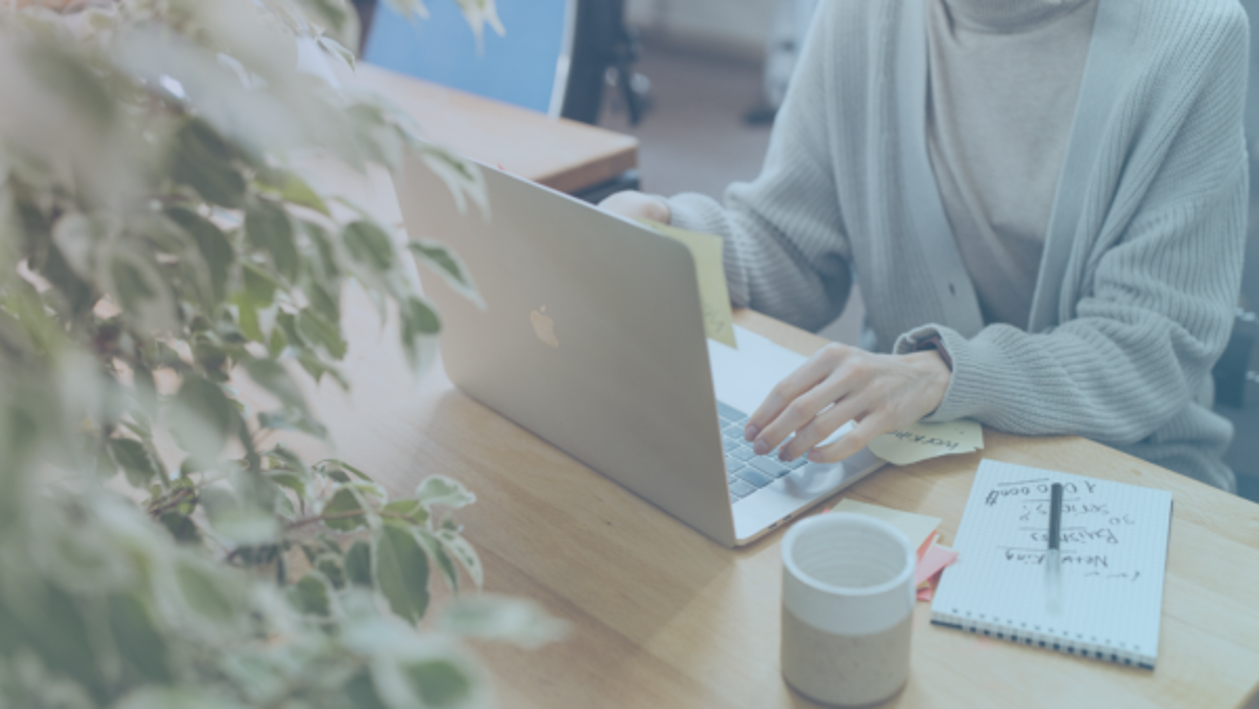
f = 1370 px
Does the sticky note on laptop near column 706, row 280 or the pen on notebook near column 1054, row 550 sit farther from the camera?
the sticky note on laptop
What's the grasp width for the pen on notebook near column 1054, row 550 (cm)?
around 0.8 cm
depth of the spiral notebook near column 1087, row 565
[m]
around 0.908 m
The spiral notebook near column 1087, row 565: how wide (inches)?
around 5.5 in
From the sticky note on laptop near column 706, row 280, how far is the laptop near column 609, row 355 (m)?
around 0.165 m
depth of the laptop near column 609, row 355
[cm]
around 93.1 cm
